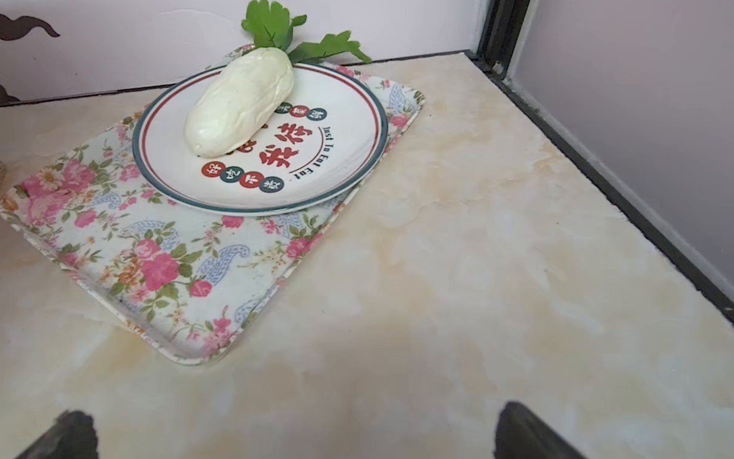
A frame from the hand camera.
For the log: distance between pixel (317, 250) and pixel (125, 385)? Use millimetres.
Answer: 134 millimeters.
What's the distance from my viewpoint to pixel (685, 221)? Use millimetres.
Answer: 376 millimeters.
Depth of pixel (23, 295) from the viewer? Use millimetres.
Answer: 225 millimeters.
Tell me the distance between pixel (468, 210) and pixel (60, 448). Use millimetres.
Answer: 278 millimeters.
